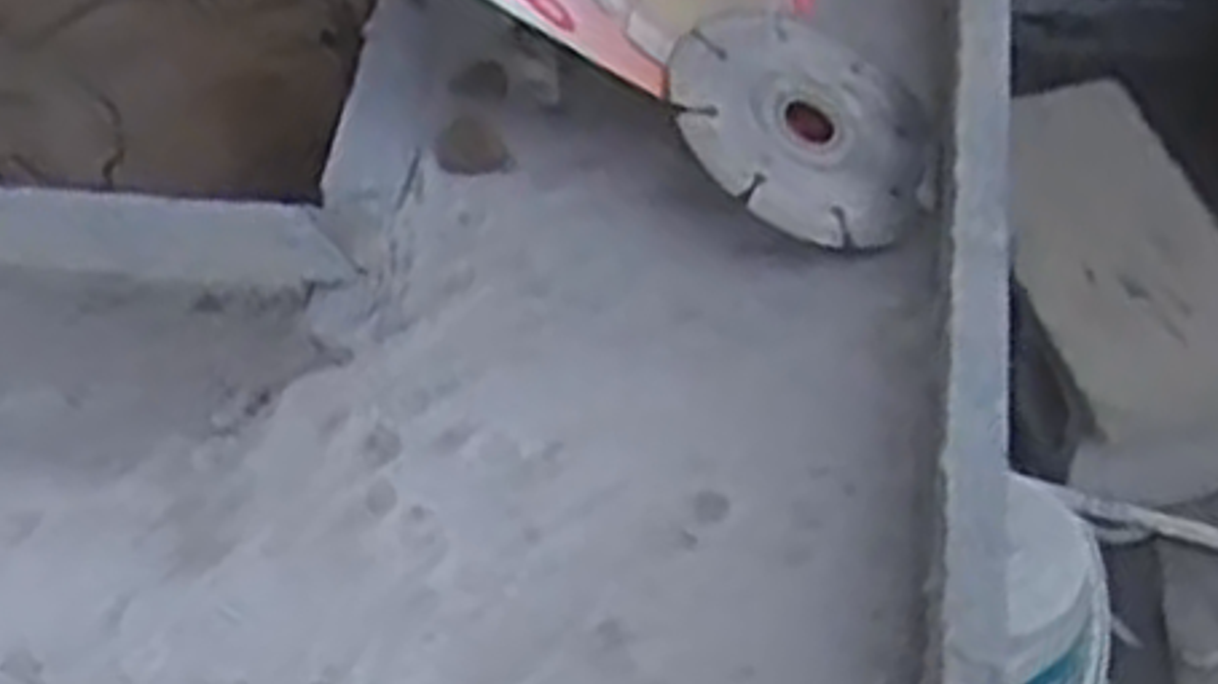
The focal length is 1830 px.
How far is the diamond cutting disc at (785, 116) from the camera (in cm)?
62.6
